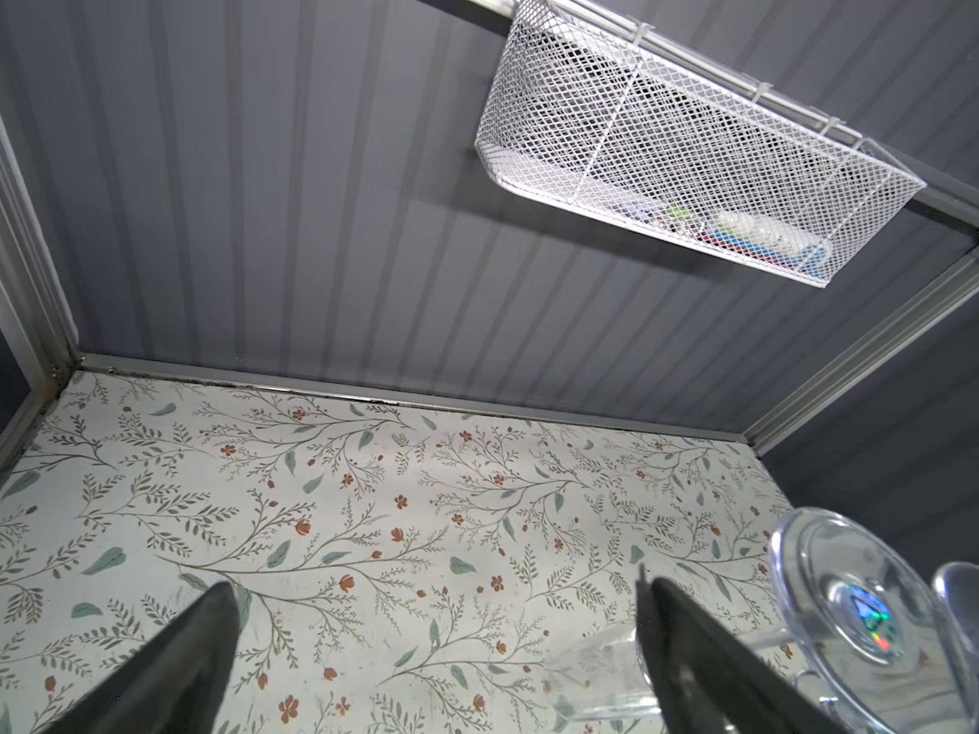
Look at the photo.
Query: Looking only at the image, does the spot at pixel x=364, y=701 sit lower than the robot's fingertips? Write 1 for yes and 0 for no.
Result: 1
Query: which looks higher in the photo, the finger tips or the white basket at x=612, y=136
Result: The white basket at x=612, y=136
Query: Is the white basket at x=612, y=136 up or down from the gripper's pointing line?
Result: Up
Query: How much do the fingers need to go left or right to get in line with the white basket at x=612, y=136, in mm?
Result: Right by 133 mm
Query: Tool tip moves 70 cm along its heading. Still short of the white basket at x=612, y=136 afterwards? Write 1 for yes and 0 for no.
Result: 0
